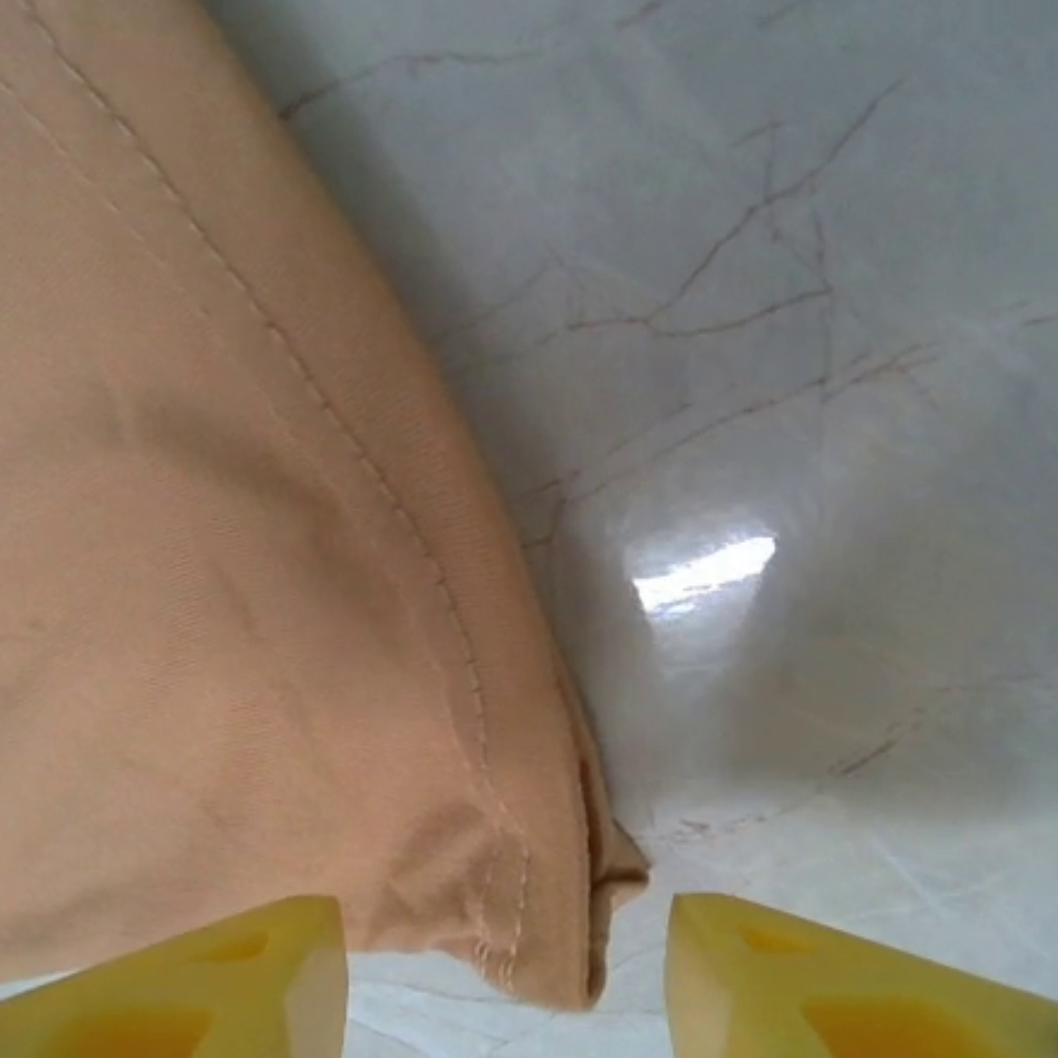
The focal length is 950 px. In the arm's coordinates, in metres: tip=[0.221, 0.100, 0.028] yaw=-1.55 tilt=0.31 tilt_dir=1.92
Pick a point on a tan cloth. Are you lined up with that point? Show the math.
Tan cloth: at (136, 630)
Going straight down, the gripper lands at: (541, 830)
Error right in the picture ~ -0.051 m
Error up in the picture ~ 0.016 m
Picture right, in the arm's axes = (cos(yaw), sin(yaw)) = (cos(-1.55), sin(-1.55)) = (0.021, -1.000)
Picture up, in the arm's axes = (-sin(yaw), cos(yaw)) = (1.000, 0.021)
Move = error right * picture right + error up * picture up = -0.051 * (0.021, -1.000) + 0.016 * (1.000, 0.021) = (0.015, 0.051) m
Target = tip + move = (0.221, 0.100) + (0.015, 0.051) = (0.236, 0.151) m
Length of the move = sqrt(0.015**2 + 0.051**2) = 0.053 m
Lined up (within 0.02 m)? 0.053 >= 0.02, so no
